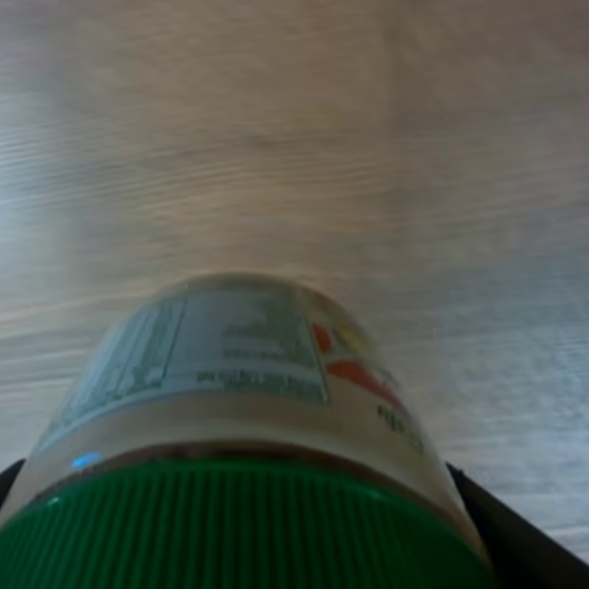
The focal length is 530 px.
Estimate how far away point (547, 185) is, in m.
0.17
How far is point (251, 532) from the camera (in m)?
0.05
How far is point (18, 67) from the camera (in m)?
0.17
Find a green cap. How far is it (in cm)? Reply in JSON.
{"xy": [180, 524], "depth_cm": 5.1}
